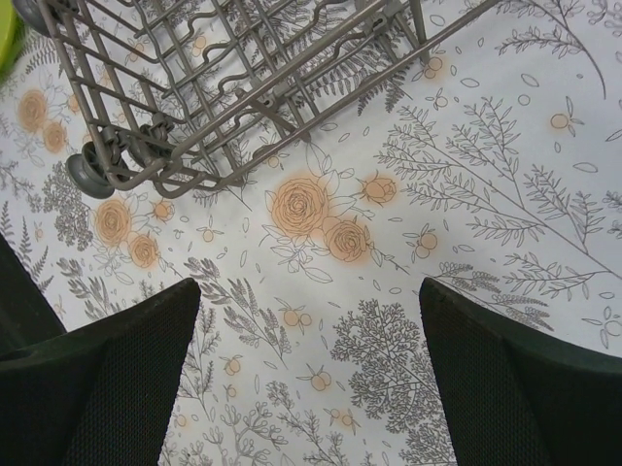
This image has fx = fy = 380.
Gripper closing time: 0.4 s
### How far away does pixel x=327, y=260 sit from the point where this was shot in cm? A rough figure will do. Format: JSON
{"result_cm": 26}

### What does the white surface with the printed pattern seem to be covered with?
Printed cloth or vinyl

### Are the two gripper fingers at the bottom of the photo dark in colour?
Yes, they are

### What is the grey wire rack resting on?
The floral-patterned surface

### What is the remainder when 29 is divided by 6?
The remainder is 5, because 6 times 4 is 24 and 29 minus 24 is 5.

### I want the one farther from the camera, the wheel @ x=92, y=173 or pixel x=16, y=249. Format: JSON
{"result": "pixel x=16, y=249"}

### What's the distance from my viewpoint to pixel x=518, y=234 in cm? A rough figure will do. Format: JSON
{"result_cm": 22}

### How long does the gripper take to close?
0.4 s

